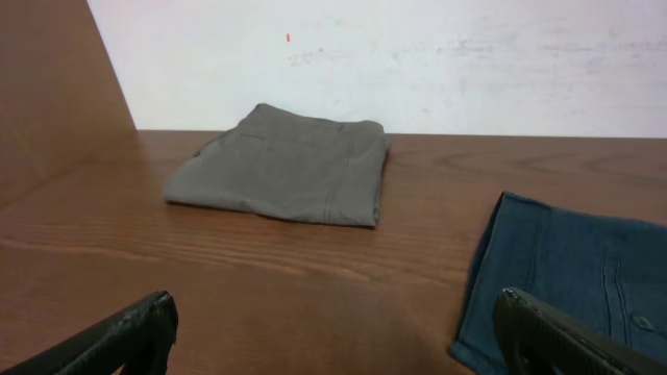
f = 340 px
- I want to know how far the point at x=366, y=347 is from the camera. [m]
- It's about 0.263 m away.
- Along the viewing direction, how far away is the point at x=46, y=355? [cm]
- 6.0 cm.
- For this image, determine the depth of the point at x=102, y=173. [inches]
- Approximately 21.3 in.
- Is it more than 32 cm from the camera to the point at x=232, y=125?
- Yes
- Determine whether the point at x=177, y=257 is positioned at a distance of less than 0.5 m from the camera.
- Yes
